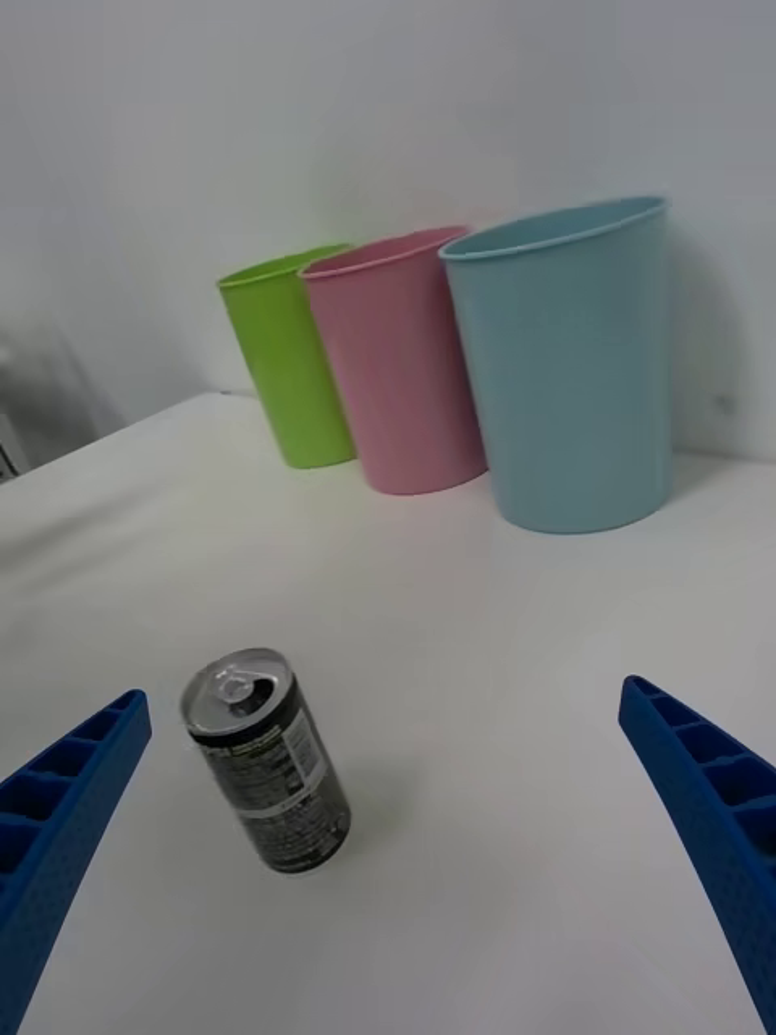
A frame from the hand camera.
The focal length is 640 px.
how long the small silver-grey aluminum can in real life
[mm] A rough figure will do. Number only.
Answer:
113
When you look at this picture and think about how far things are from the camera, which would you say is nearer, the small silver-grey aluminum can or the green bin at (291, 348)?
Answer:
small silver-grey aluminum can
What's the distance to the pink bin at (396, 364) from the camera position, in mm? A rough figure will do. Number only.
Answer:
573
